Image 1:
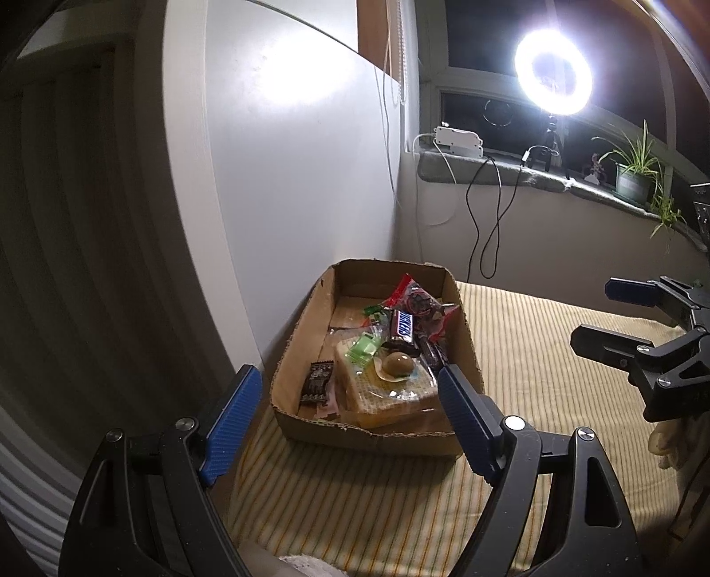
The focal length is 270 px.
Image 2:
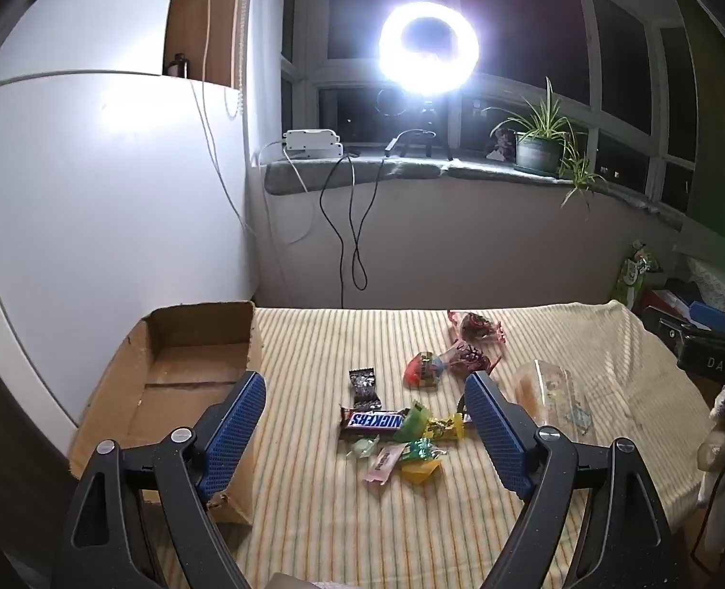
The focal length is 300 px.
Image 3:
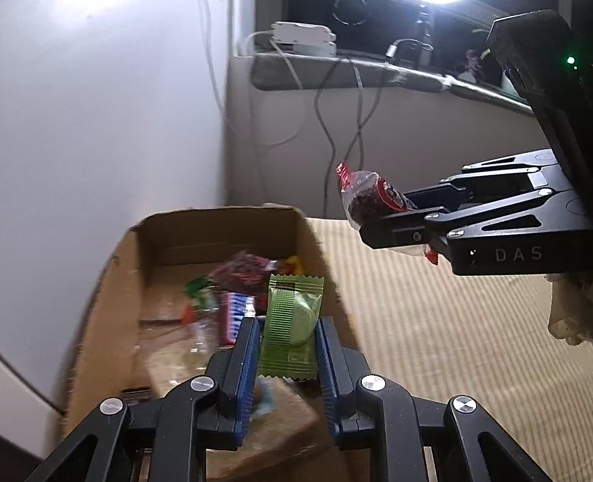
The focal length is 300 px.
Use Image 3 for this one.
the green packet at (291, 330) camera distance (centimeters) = 12
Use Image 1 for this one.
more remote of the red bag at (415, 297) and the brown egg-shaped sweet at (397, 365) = red bag
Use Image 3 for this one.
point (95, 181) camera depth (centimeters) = 20
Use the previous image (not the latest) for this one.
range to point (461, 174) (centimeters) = 63
